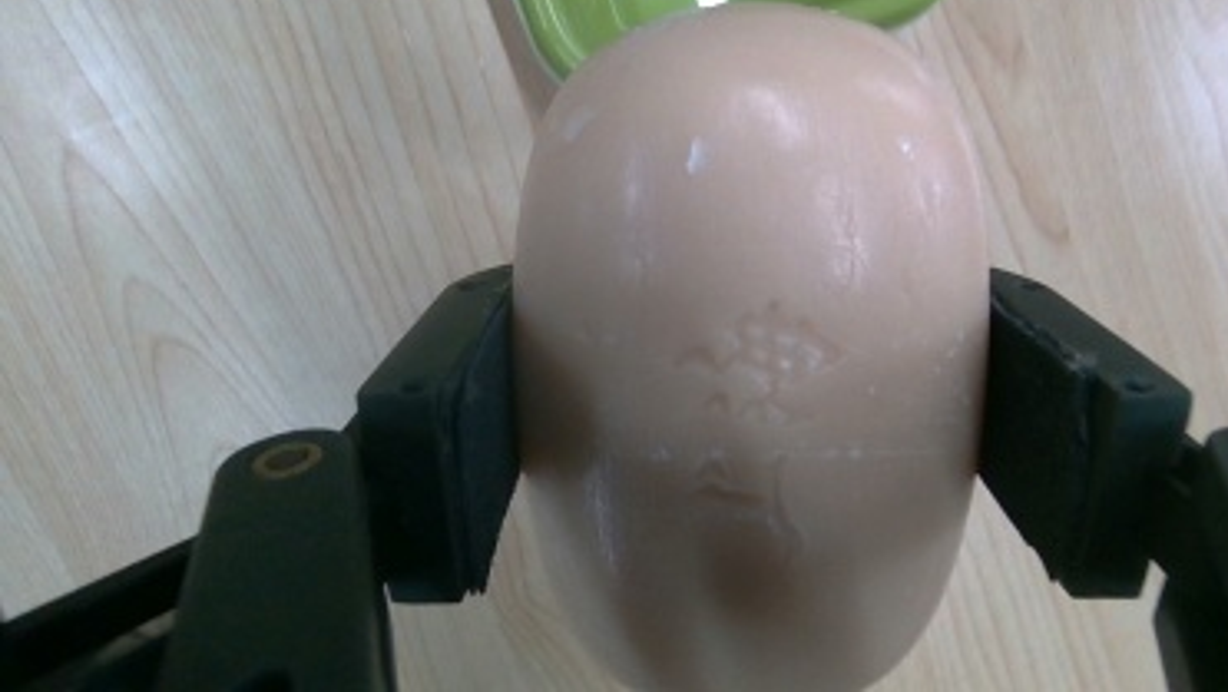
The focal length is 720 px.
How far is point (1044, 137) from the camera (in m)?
0.187
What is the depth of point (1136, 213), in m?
0.194
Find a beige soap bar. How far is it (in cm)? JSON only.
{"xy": [753, 296], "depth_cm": 7.6}
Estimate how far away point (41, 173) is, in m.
0.162
